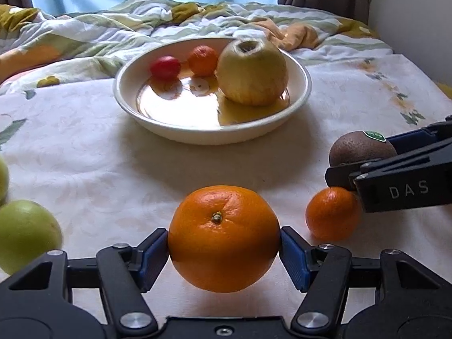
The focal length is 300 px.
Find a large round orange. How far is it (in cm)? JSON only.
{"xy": [224, 230], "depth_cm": 12.5}
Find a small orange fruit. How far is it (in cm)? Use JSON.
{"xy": [332, 214], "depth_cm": 18.1}
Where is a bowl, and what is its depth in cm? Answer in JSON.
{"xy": [194, 129], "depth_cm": 22.0}
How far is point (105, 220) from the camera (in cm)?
20.4
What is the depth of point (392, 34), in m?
1.030
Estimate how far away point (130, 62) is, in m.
0.307
